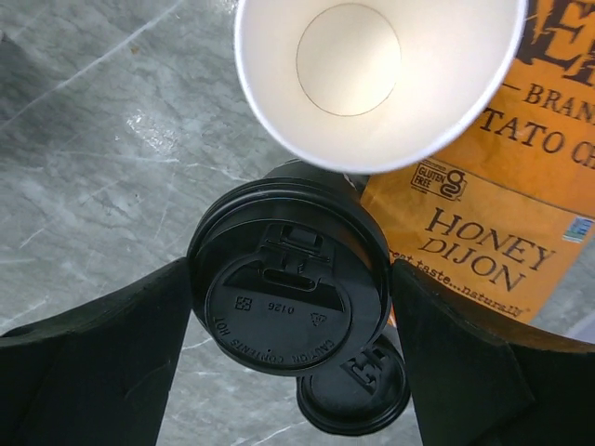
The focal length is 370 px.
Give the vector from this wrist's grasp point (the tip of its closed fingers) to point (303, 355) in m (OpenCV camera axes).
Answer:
(0.005, 0.037, 0.002)

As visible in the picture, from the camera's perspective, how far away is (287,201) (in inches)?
5.45

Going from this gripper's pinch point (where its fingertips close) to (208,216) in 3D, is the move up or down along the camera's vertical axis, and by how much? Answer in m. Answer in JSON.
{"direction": "up", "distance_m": 0.020}

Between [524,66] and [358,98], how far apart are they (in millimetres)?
95

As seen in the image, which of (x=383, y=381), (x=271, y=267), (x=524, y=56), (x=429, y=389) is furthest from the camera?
(x=383, y=381)

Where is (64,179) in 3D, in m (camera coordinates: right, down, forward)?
(-0.185, -0.032, 0.279)

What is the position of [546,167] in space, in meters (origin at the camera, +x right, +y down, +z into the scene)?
(0.149, -0.033, 0.222)

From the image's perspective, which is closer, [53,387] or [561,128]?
[53,387]

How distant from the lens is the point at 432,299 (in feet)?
0.327

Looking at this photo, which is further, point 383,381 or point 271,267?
point 383,381

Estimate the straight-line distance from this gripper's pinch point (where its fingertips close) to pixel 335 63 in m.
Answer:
0.133

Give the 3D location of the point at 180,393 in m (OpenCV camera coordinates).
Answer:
(-0.118, 0.164, 0.345)

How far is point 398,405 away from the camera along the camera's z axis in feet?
0.986

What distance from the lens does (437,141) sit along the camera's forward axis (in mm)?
125

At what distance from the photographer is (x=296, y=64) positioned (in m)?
0.213

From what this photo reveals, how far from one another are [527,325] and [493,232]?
7.02 inches

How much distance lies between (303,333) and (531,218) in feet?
0.585

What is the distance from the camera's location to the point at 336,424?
305mm

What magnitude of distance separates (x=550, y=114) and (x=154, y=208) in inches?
10.86

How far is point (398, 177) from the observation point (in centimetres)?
24.3

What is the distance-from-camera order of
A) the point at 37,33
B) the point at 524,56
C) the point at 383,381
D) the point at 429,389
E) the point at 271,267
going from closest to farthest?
the point at 429,389 → the point at 271,267 → the point at 524,56 → the point at 37,33 → the point at 383,381

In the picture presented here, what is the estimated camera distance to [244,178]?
27.4 centimetres

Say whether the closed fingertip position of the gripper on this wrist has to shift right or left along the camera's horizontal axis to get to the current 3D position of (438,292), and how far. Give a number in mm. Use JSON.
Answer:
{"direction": "right", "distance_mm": 44}

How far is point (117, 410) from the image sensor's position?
0.089 meters

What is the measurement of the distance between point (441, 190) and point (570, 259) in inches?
4.50

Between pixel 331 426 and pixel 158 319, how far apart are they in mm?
247

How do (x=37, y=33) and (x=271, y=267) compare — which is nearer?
(x=271, y=267)
